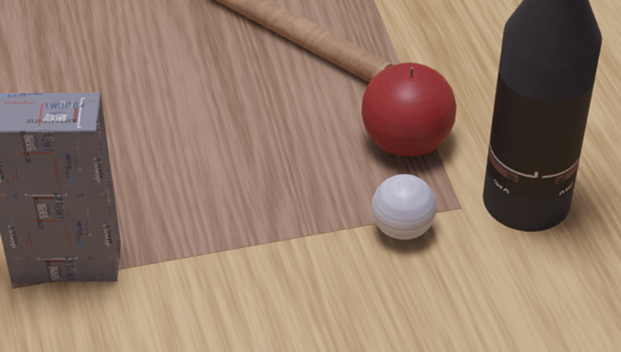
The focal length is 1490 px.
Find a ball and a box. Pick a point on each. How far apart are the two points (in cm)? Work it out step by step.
Ball: pixel (403, 207), depth ≈ 121.1 cm
Box: pixel (57, 189), depth ≈ 113.5 cm
Gap across the image ≈ 27.0 cm
Depth gap = 121.1 − 113.5 = 7.6 cm
Total distance = √(gap across the image² + depth gap²) = √(27.0² + 7.6²) = 28.0 cm
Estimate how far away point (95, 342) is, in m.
1.174
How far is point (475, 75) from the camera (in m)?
1.392
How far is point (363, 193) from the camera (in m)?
1.286
